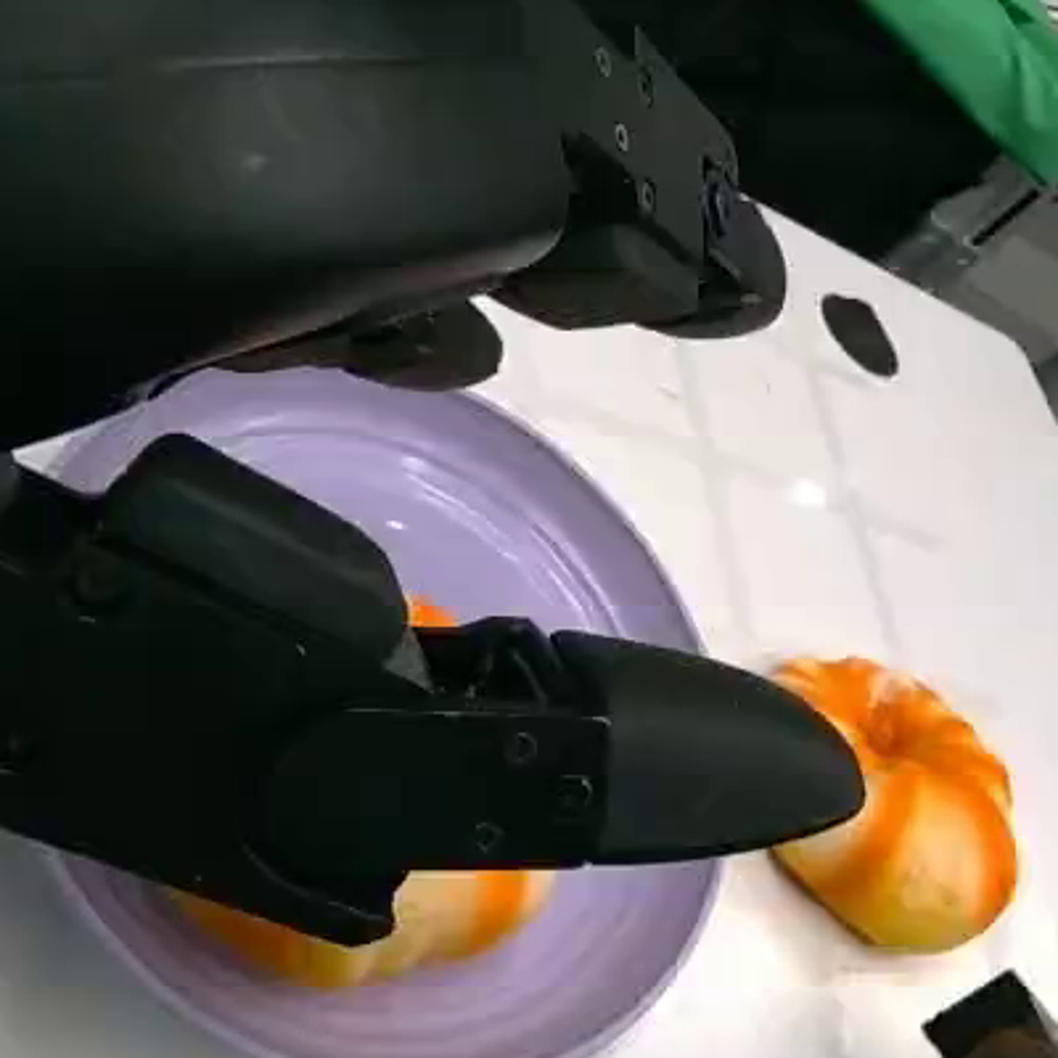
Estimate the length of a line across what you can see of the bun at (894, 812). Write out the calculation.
Physical span ≈ 9.7 cm
Endpoints: (892, 953), (896, 673)
Apparent span = sqrt((896 - 892)^2 + (953 - 673)^2) = 280 px
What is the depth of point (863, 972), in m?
0.330
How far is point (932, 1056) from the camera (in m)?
0.329
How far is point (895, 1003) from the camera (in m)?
0.332
